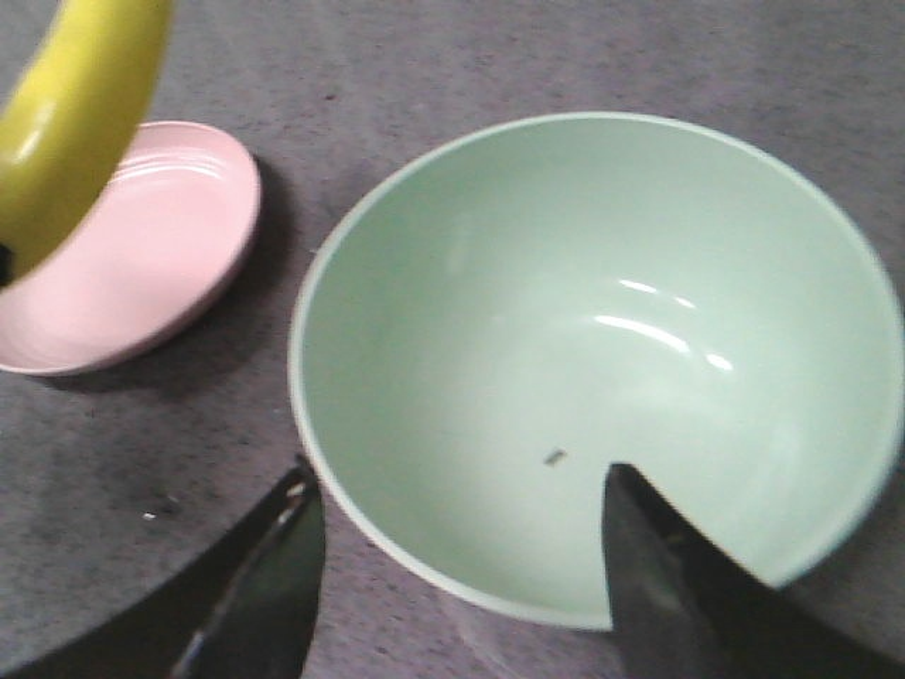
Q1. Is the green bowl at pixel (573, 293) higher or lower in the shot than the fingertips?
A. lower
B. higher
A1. B

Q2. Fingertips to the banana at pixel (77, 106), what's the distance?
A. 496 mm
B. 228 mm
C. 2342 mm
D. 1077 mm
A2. B

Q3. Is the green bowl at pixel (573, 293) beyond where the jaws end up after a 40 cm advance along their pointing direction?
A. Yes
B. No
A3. B

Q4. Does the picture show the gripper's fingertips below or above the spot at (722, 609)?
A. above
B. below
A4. A

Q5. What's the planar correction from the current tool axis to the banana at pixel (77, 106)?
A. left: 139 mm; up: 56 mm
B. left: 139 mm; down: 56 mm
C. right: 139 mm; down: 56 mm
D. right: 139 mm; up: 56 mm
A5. A

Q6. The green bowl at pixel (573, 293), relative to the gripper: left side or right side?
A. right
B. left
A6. A

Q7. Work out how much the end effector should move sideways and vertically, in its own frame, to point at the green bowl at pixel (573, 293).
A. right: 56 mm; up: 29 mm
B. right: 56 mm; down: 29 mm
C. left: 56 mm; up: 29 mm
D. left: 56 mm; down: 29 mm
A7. B

